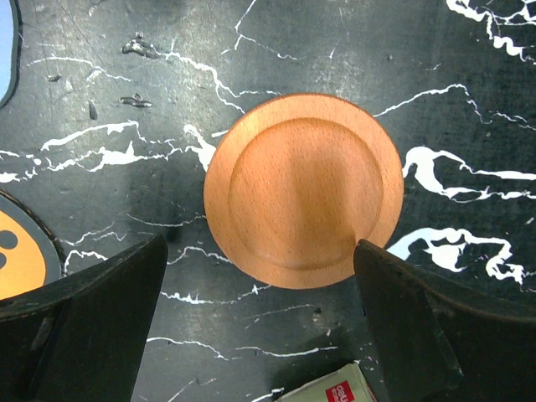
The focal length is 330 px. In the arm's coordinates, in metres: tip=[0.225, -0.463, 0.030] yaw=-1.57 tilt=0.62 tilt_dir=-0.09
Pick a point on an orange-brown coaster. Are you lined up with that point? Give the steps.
Orange-brown coaster: pixel (303, 188)
Where the gripper would land, going straight down: (257, 242)
Gap right in the image ≈ 0.020 m
Gap up in the image ≈ 0.025 m
Image right, in the arm's axes = (cos(yaw), sin(yaw)) = (cos(-1.57), sin(-1.57)) = (0.001, -1.000)
Image up, in the arm's axes = (-sin(yaw), cos(yaw)) = (1.000, 0.001)
Move = gap right × image right + gap up × image up = 0.020 × (0.001, -1.000) + 0.025 × (1.000, 0.001) = (0.025, -0.020) m
Target = tip + move = (0.225, -0.463) + (0.025, -0.020) = (0.250, -0.483) m
Length of the move = √(0.025² + (-0.020)²) = 0.032 m
Lined up (within 0.02 m)? 0.032 ≥ 0.02, so no
